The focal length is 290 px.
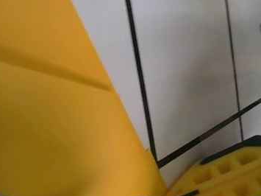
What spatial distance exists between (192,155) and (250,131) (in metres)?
0.086

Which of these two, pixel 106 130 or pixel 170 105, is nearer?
pixel 106 130

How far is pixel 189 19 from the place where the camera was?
16.6 cm

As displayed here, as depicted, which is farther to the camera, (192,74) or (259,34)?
(259,34)

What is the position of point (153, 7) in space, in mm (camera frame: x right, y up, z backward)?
(11, 44, -142)

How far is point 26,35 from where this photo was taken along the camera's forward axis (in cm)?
9.5

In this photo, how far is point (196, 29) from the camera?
0.170 metres

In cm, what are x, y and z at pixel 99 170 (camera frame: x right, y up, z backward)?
(-1.2, -2.8, -11.2)

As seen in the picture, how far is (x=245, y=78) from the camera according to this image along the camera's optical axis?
22.1 cm

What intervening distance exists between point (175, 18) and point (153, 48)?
26 mm

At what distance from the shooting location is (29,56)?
95mm

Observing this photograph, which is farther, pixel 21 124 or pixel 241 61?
pixel 241 61

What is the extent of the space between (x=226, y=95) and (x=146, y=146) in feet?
0.289

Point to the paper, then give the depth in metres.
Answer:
[4, 76], 0.088 metres

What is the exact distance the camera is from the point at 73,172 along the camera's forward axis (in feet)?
0.340

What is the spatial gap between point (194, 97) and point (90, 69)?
7.6 centimetres

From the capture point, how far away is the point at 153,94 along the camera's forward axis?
0.140 m

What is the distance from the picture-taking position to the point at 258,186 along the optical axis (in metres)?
0.119
